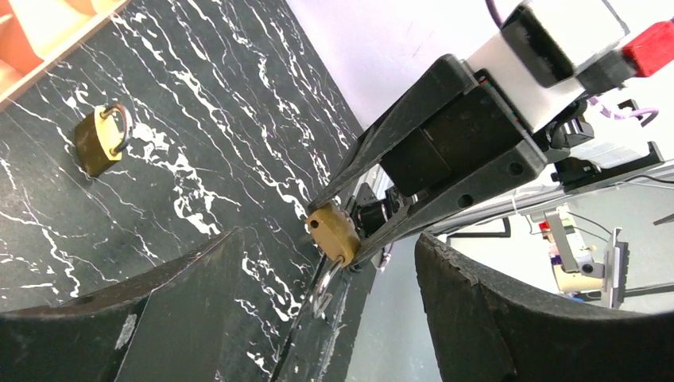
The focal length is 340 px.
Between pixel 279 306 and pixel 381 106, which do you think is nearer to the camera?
pixel 279 306

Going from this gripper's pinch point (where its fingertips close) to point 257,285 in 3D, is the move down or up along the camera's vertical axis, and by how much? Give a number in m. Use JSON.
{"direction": "down", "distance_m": 0.093}

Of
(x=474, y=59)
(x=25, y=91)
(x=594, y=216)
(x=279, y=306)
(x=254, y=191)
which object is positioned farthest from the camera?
(x=594, y=216)

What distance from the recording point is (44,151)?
27.6cm

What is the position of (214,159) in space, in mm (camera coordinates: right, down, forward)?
(-143, -43, 422)

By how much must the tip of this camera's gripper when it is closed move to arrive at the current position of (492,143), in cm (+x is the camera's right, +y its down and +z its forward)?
(9.8, -4.8, 5.4)

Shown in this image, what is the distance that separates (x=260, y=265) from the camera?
430 mm

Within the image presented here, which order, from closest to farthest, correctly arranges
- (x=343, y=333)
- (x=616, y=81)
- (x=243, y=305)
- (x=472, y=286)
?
1. (x=472, y=286)
2. (x=616, y=81)
3. (x=243, y=305)
4. (x=343, y=333)

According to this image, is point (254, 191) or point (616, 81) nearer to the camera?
point (616, 81)

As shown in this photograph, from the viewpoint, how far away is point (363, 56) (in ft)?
2.530

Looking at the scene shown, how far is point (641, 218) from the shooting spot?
2.719m

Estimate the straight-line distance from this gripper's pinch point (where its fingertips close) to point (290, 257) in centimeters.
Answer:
34.3

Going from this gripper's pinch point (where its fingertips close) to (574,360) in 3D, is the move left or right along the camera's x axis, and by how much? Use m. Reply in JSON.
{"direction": "right", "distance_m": 0.041}

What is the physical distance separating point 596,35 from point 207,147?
380mm

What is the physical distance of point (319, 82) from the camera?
2.379 feet

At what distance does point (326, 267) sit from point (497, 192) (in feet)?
1.250

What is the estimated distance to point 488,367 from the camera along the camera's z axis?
78 mm

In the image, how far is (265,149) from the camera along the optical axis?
0.510m

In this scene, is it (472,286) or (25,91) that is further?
(25,91)

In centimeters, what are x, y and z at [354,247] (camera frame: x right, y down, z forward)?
(1.5, 3.3, 21.7)

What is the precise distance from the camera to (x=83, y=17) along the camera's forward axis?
0.308 metres

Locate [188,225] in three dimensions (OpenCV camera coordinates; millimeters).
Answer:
(-151, 33, 365)

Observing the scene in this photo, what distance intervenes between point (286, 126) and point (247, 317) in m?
0.314

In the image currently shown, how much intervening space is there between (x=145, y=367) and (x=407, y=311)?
721 mm

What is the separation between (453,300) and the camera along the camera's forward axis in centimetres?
10.0

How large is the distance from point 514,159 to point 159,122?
0.348 m

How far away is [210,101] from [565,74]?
0.397 metres
